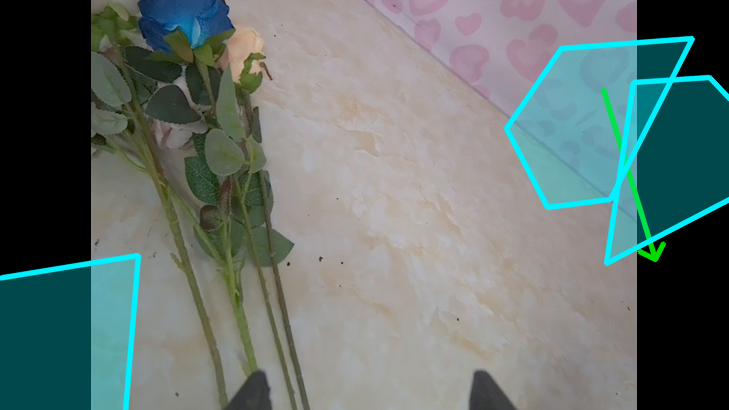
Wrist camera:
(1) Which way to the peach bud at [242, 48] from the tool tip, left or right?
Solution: Left
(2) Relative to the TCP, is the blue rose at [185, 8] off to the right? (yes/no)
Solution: No
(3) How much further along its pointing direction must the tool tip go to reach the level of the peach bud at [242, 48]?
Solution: Around 288 millimeters
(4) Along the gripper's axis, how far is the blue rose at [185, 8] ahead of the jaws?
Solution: Around 232 millimeters
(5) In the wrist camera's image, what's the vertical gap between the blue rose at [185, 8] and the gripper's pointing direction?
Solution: Up 70 millimeters
